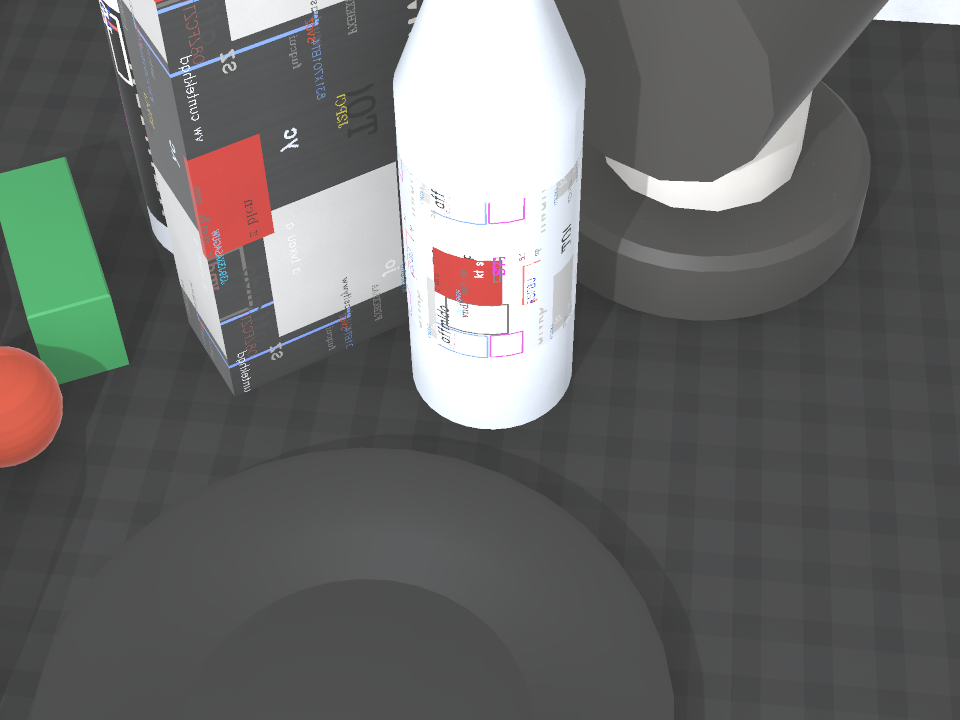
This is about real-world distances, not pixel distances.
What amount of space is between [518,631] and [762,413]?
13.1cm

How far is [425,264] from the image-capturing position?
0.544m

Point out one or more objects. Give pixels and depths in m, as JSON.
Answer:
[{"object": "block", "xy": [59, 272], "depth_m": 0.596}]

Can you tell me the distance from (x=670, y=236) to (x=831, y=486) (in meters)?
0.109

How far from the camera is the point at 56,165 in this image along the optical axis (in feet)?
2.075

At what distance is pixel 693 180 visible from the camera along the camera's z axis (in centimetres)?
57.8

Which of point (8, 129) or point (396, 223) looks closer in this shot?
point (396, 223)

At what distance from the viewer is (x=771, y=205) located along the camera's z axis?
2.034 ft

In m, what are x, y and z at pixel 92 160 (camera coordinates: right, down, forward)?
(-0.163, -0.084, 0.692)

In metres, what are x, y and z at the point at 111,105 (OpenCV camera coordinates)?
(-0.160, -0.111, 0.714)

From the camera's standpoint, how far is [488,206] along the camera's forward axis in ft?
1.674

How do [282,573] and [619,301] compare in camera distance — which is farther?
[619,301]

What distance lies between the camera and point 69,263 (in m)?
0.599

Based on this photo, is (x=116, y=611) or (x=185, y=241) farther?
(x=185, y=241)

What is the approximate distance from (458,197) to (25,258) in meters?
0.184

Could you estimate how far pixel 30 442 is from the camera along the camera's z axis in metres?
0.568

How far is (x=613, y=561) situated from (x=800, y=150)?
0.196 m

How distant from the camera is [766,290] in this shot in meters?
0.617
